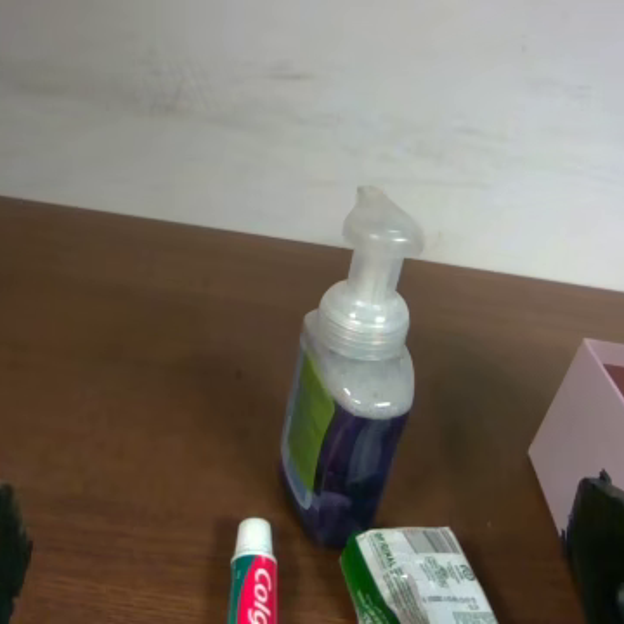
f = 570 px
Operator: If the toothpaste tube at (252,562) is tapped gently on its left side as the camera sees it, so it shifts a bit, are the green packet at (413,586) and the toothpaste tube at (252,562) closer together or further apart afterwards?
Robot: closer together
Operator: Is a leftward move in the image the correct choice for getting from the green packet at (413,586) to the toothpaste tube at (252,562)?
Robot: yes
